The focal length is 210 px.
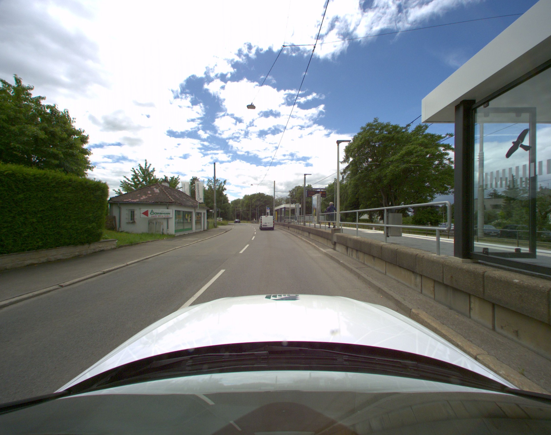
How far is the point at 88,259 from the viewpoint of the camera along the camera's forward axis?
25.4 ft

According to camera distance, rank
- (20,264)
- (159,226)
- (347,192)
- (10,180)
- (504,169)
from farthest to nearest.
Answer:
(347,192)
(159,226)
(20,264)
(10,180)
(504,169)

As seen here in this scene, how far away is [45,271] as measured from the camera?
6024 mm

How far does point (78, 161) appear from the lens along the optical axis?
32.8ft

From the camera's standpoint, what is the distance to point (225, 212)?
182ft

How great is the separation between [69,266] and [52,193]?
2470mm

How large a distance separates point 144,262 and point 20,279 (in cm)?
289

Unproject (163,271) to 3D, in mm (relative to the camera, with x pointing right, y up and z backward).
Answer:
(-3597, -1682, -6384)

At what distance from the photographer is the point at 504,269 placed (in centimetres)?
254

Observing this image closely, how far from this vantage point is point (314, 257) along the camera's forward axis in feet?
26.8

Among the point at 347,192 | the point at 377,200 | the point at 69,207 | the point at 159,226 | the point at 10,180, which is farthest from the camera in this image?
the point at 347,192

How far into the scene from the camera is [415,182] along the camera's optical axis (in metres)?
24.1

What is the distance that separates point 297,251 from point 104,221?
27.7 ft

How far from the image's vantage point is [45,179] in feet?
21.6

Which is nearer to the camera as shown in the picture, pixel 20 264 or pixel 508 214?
pixel 20 264

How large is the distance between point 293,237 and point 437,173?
2466 centimetres

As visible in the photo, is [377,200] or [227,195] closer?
[377,200]

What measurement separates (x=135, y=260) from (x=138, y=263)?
0.39 meters

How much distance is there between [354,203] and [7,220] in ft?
140

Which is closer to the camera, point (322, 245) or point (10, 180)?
point (10, 180)

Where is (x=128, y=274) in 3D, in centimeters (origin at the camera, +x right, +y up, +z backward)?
(-443, -170, -606)

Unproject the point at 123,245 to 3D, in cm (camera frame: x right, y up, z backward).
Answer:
(-789, -144, -1044)

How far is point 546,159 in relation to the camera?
6.90 ft
